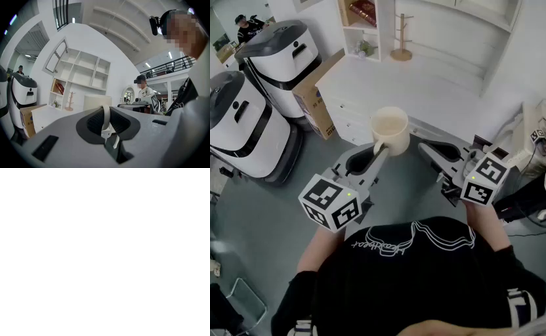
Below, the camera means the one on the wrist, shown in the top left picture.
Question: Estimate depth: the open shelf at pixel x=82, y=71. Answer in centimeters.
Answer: About 101.6 centimeters from the camera.

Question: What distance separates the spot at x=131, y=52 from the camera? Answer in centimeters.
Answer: Roughly 412.3 centimeters from the viewpoint.

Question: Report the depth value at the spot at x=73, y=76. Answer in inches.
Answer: 35.4 inches.

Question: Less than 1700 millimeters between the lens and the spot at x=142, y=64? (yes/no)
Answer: no

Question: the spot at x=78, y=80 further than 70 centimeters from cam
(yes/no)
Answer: yes

